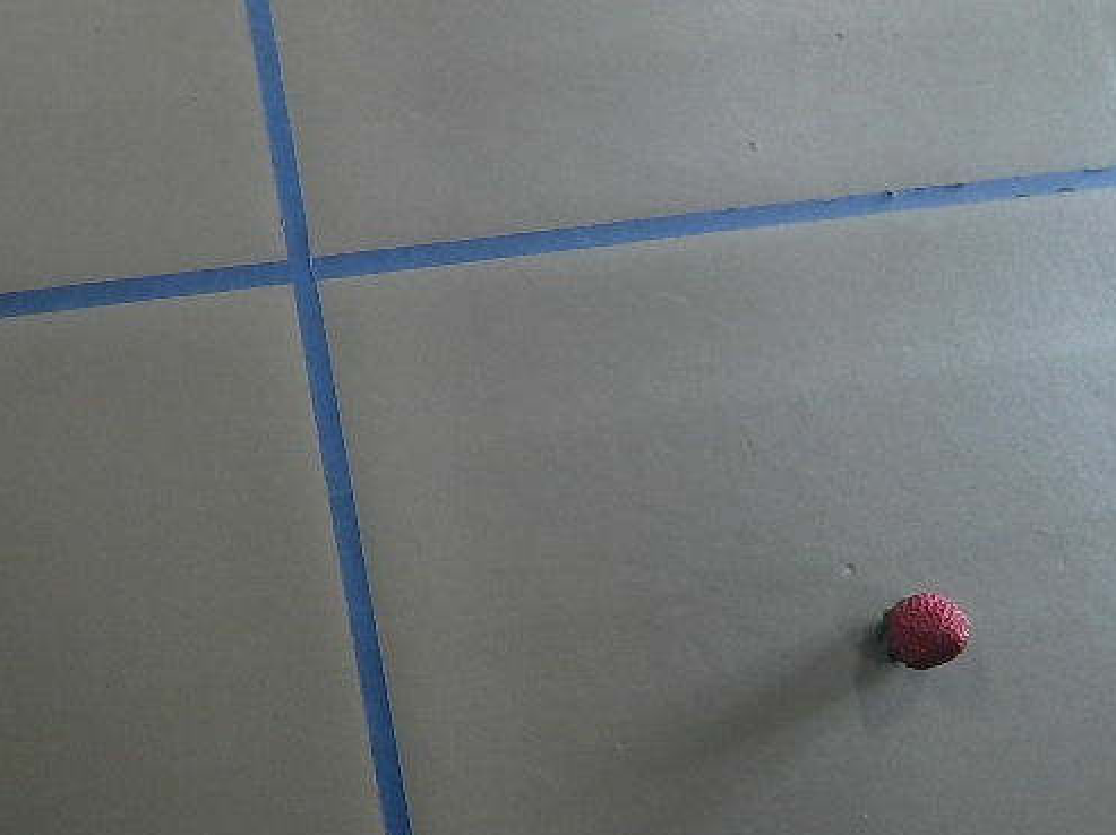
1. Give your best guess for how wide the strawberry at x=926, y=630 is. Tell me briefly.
32 mm wide.
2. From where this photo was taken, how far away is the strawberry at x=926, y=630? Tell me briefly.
Approximately 416 mm.
